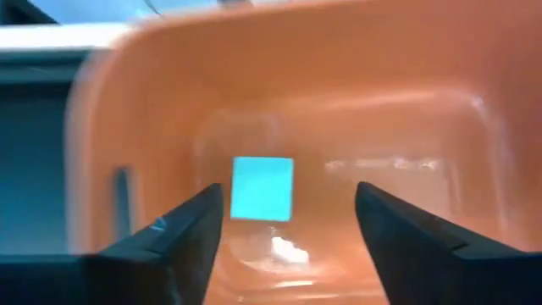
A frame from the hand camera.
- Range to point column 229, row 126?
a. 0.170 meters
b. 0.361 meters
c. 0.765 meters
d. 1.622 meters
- a.
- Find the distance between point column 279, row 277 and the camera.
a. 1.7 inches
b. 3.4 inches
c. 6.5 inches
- c.
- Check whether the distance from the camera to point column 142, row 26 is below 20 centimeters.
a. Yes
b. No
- a.
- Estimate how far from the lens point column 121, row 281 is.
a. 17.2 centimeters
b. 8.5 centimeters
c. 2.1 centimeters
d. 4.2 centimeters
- d.
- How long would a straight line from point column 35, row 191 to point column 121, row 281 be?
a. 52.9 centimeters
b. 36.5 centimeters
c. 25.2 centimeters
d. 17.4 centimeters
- d.
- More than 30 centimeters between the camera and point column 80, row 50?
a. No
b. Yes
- a.
